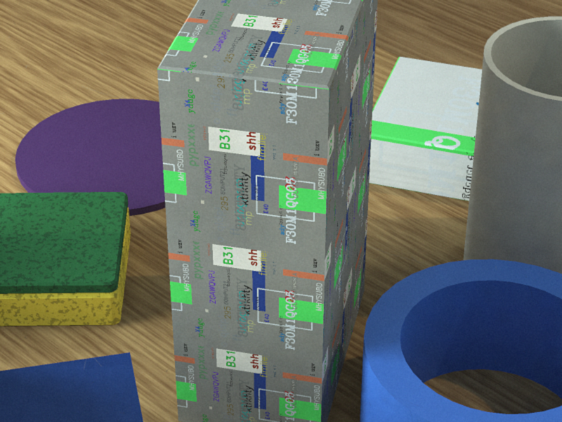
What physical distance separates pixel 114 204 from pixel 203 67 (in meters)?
0.188

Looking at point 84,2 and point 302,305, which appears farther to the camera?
point 84,2

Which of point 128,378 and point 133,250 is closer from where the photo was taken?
point 128,378

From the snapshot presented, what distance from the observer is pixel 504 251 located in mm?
603

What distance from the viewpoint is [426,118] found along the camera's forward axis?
687 millimetres

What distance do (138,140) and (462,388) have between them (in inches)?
9.26

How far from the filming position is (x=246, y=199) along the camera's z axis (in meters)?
0.484

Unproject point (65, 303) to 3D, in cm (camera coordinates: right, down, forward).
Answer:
(-9.3, 4.0, 59.5)

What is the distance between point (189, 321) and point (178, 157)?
0.245ft

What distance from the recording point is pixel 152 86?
77.0cm

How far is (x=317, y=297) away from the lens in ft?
1.649

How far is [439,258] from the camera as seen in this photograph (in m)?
0.644

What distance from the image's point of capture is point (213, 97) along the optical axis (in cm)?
46.3

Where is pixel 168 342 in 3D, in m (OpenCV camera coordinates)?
(-0.048, 0.056, 0.597)

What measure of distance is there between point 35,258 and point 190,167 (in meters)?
0.148

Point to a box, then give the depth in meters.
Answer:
[426,129], 0.680 meters

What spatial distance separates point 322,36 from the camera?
0.477 metres

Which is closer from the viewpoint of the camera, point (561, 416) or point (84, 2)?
point (561, 416)
